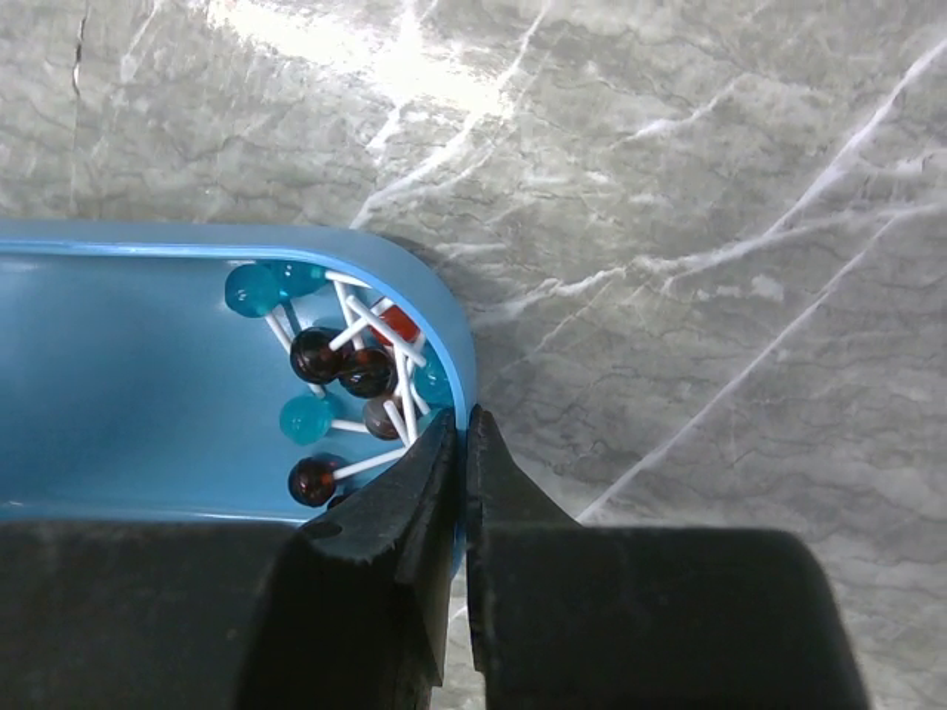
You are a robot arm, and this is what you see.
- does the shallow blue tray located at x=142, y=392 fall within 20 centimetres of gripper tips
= Yes.
